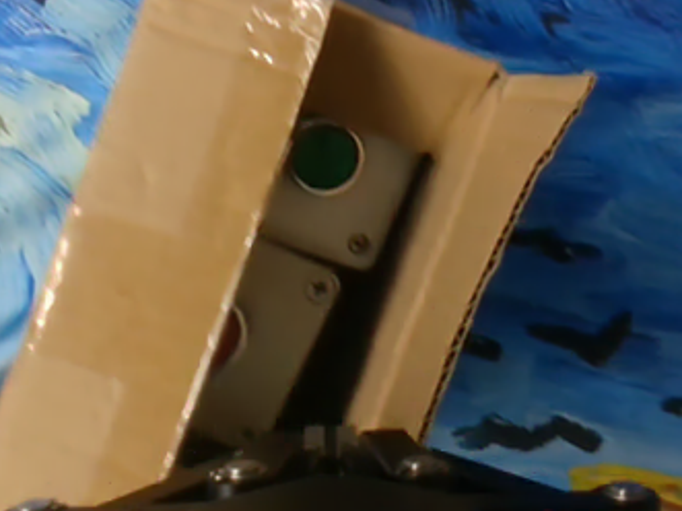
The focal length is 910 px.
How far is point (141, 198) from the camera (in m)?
0.28
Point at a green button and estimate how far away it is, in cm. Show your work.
Pixel: (324, 157)
Edge pixels: (316, 193), (335, 123)
Size in the image = sqrt((335 - 316)**2 + (193 - 123)**2) = 73 px
Physical size ~ 2.7 cm
Depth = focal length * physical size / size in the image = 910 * 2.7 / 73 = 33.7 cm
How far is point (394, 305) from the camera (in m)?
0.31
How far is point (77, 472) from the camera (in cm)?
27.6
